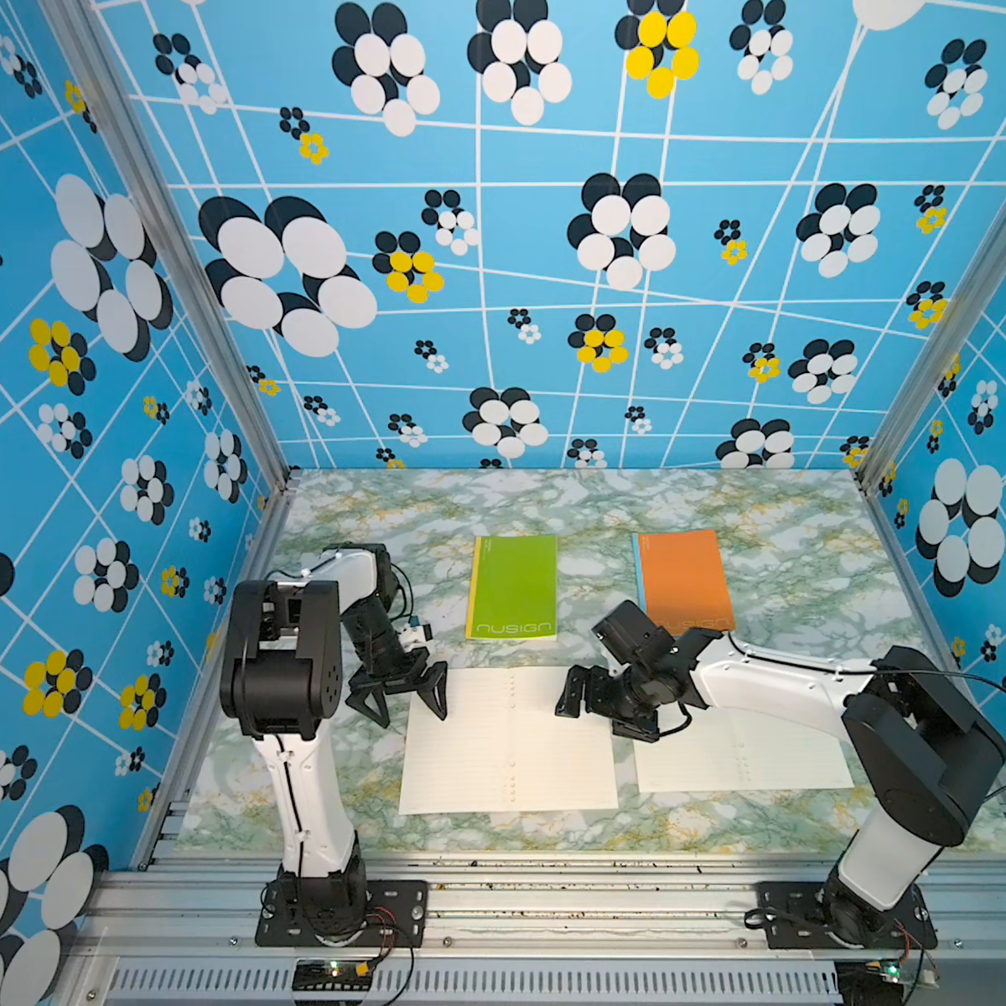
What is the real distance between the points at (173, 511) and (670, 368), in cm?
84.3
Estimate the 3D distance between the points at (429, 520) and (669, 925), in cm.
74.3
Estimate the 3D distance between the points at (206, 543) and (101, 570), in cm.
24.5
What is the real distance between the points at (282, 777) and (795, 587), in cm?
84.6
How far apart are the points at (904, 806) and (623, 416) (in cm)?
83.0
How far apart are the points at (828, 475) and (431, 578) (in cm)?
80.1
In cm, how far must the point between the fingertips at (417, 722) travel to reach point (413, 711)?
2.5
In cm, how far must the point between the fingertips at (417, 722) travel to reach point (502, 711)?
12.6
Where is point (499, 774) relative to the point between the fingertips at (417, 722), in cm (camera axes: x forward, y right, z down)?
-3.4, 12.1, 6.2
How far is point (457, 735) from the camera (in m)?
0.887
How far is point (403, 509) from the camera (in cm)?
117.3
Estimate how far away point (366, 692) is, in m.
0.884
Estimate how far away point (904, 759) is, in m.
0.463
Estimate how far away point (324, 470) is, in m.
1.238
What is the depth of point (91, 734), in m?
0.763
